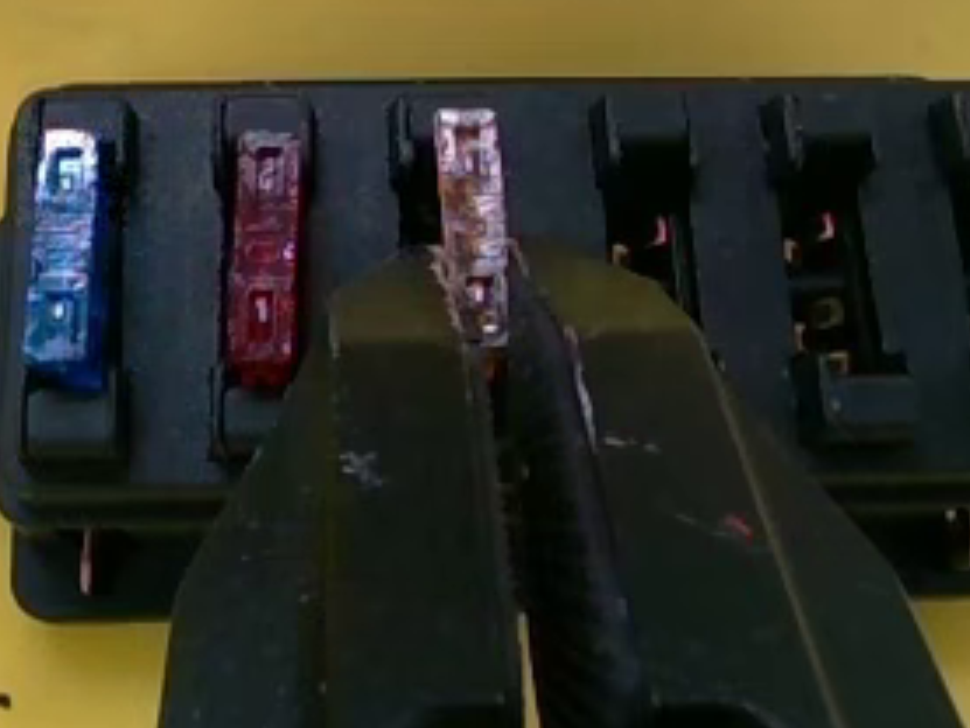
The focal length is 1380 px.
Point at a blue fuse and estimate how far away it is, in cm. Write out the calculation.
Location: (68, 271)
Edge pixels: (61, 385), (80, 131)
Size in pixels = √((80 - 61)² + (385 - 131)²) = 255 px
Actual size ≈ 2.2 cm
Distance from the camera = focal length · actual size / size in pixels = 1380 · 2.2 / 255 = 11.9 cm
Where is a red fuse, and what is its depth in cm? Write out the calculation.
Location: (271, 194)
Edge pixels: (258, 389), (270, 134)
Size in pixels = √((270 - 258)² + (389 - 134)²) = 255 px
Actual size ≈ 2.2 cm
Distance from the camera = focal length · actual size / size in pixels = 1380 · 2.2 / 255 = 11.9 cm
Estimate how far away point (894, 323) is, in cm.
12.0
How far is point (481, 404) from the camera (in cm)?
7.3
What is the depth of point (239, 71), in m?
0.145
